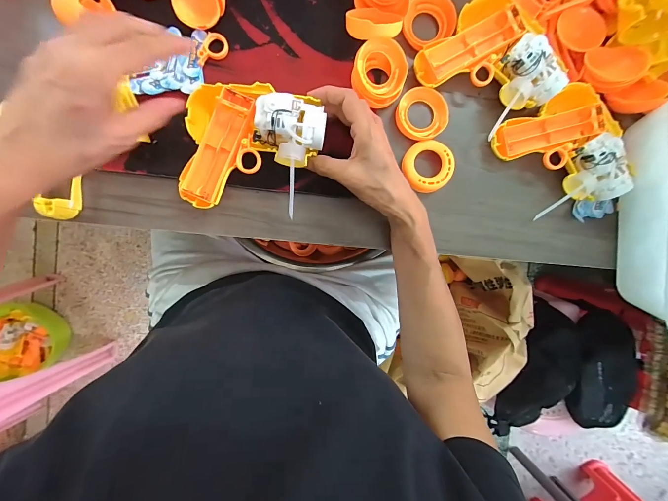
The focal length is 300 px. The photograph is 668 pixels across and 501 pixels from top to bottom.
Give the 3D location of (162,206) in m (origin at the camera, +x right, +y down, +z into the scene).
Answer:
(-0.190, -0.049, 0.331)

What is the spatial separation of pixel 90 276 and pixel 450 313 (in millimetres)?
1116

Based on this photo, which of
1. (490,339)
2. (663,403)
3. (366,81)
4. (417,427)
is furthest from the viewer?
(663,403)

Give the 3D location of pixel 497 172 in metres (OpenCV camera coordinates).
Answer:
(0.197, -0.095, 0.363)

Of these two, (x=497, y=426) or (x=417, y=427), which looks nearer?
(x=417, y=427)

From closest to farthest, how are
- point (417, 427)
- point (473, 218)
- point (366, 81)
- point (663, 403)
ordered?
point (417, 427), point (366, 81), point (473, 218), point (663, 403)

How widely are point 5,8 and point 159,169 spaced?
224mm

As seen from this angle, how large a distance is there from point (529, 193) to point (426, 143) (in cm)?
14.2

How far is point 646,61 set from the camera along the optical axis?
1.083ft

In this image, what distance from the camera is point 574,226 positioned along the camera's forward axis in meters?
0.366

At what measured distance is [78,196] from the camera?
0.308 meters

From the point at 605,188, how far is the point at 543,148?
0.270 ft

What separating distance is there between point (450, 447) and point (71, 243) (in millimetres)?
1181

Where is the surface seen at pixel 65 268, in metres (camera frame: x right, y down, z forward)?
(-0.857, 0.056, 0.957)

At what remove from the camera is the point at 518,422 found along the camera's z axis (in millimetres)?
636

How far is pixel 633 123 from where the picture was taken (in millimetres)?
366

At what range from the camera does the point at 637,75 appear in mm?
327

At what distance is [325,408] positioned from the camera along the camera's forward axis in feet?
0.656

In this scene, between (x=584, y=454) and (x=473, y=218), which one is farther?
(x=584, y=454)

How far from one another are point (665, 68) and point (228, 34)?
500 mm

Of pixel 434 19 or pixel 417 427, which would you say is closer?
pixel 417 427

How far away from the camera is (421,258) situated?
0.304 meters

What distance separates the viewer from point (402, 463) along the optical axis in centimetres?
18.7
